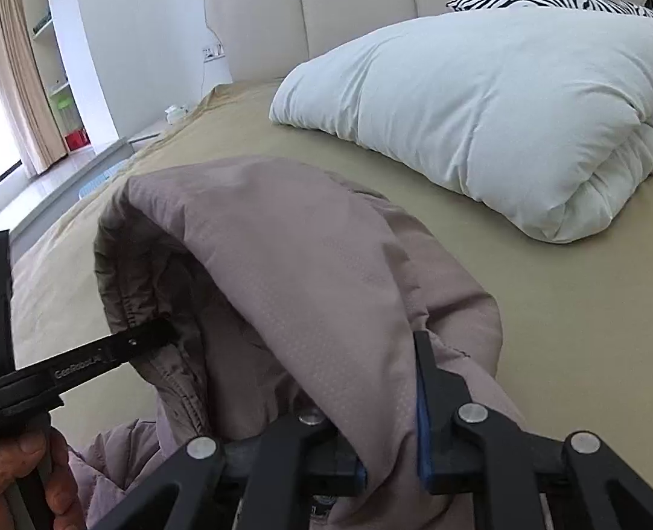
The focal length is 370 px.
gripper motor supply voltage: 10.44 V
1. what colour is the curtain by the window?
The curtain is beige.
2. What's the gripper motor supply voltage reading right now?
The gripper motor supply voltage reads 10.44 V.
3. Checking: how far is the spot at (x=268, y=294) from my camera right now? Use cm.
Approximately 9.2 centimetres.
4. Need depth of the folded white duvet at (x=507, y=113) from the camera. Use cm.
Somewhere near 33.8 centimetres.
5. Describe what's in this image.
A gripper holds a bunched-up padded garment over a bed, with folded white bedding behind it and a window and curtain at the upper left.
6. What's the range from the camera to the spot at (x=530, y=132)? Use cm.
32.0 centimetres from the camera.
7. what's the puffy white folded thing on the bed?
a folded duvet
